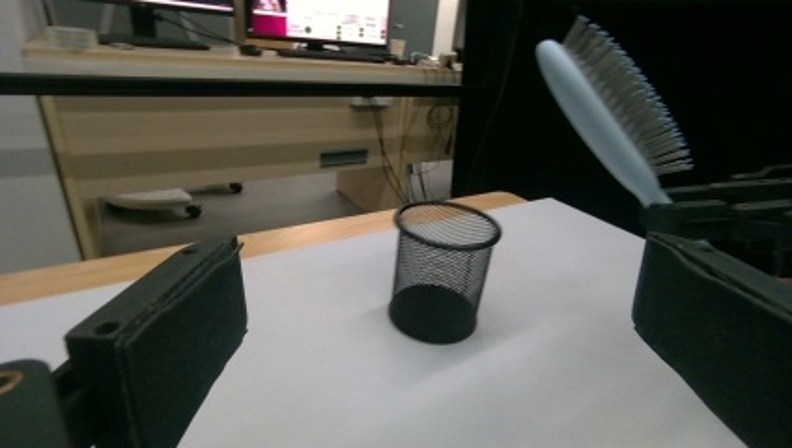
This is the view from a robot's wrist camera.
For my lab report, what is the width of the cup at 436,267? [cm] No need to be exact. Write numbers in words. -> Eight centimetres
